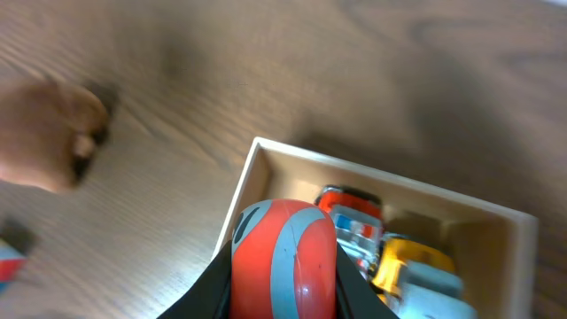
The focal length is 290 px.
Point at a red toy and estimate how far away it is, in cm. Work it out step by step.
Location: (284, 237)
Endpoints: (232, 259), (335, 259)
Span in pixels = 335 − 232 = 103 px
Actual span ≈ 2.8 cm
Depth = focal length × actual span / span in pixels = 290 × 2.8 / 103 = 7.9 cm
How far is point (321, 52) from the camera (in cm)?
33.7
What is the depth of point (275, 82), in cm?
33.0
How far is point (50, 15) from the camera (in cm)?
37.6
